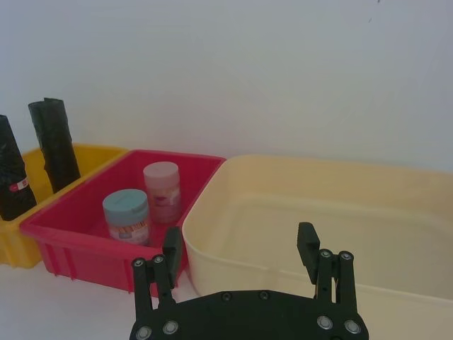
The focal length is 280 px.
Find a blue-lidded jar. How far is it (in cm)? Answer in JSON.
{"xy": [126, 210], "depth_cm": 30.3}
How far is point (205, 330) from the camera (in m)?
0.099
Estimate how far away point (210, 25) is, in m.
0.457
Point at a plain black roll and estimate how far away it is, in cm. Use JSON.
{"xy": [49, 117], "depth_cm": 42.2}
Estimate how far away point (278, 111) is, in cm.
48.9
